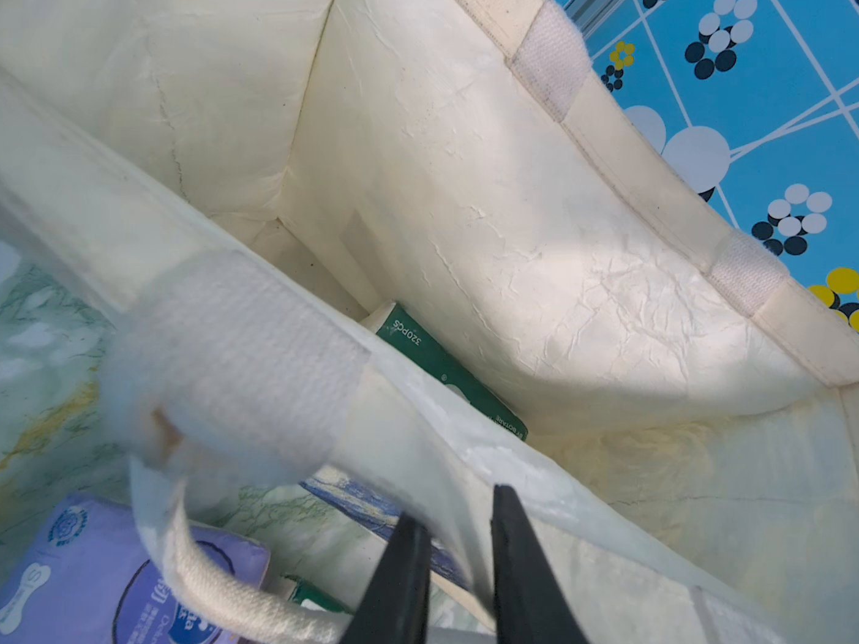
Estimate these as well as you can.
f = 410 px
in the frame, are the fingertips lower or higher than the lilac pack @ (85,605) higher
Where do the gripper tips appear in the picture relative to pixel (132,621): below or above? above
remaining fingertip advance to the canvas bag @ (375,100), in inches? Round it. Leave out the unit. 6
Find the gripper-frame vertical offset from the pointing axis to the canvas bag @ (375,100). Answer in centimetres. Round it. up: 7
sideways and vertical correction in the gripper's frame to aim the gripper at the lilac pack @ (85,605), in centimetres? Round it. left: 16, down: 11
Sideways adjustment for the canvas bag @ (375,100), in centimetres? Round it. left: 4
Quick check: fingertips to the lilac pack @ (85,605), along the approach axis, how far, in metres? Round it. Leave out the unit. 0.03
